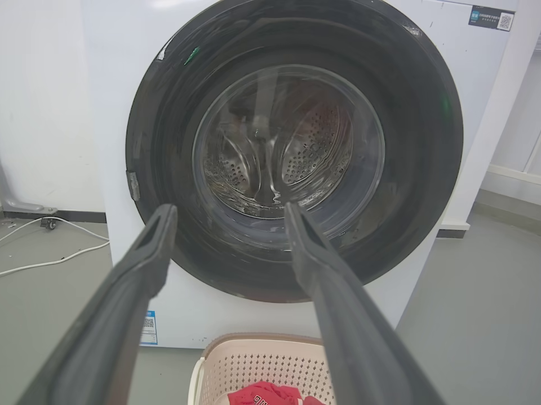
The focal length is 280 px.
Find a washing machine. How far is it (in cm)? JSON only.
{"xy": [274, 102], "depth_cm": 44.0}
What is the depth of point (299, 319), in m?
0.597
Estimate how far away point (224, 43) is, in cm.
35.8
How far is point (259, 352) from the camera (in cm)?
55.5
